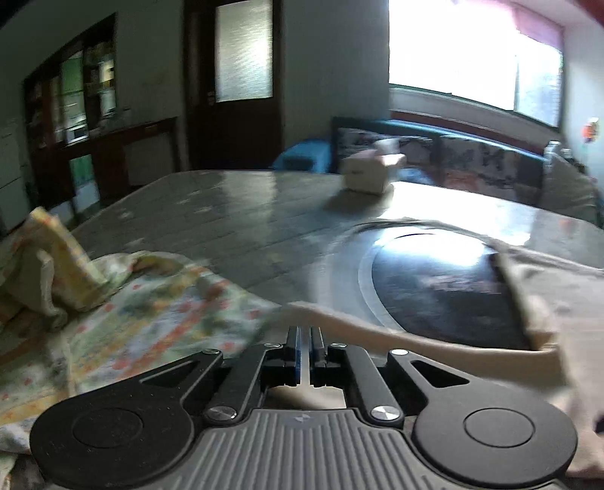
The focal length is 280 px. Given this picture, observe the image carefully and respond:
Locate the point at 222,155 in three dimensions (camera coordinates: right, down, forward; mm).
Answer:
(-660, -903, 2172)

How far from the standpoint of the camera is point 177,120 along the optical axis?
1904 mm

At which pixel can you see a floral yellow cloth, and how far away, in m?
[113,302], 0.214 m

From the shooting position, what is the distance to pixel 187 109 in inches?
73.55

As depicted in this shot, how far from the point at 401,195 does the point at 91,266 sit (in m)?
0.467

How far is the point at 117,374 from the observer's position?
15.5cm

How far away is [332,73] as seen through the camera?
1596 mm

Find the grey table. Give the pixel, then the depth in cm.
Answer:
(227,211), 39.7 cm

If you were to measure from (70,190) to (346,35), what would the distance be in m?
3.431

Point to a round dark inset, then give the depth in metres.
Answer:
[442, 287], 0.256 metres

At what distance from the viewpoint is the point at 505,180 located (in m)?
1.488

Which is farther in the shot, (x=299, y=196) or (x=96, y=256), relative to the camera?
(x=299, y=196)

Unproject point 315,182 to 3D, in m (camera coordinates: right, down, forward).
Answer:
(0.026, -0.151, 0.510)

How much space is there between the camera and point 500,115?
6.109 ft

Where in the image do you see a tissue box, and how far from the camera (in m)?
[372, 170], 0.441 m

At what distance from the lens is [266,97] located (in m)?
1.893

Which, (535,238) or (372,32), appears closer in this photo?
(535,238)

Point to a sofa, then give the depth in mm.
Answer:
(491,162), 1470 mm

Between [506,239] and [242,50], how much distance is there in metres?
2.441

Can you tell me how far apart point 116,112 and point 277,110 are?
1379 mm

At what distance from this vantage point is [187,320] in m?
0.204
